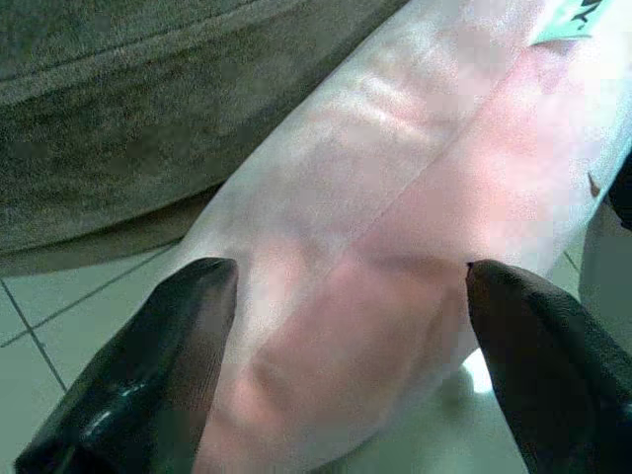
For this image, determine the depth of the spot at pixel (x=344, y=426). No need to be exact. 0.11 metres.
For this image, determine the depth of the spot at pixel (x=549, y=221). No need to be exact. 0.12 metres.
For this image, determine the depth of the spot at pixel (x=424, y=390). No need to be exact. 0.11 metres.
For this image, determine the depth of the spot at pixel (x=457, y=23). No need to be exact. 0.12 metres.
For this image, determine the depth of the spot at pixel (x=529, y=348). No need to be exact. 0.08 metres.
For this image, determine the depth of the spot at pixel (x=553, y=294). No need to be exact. 0.08 metres.
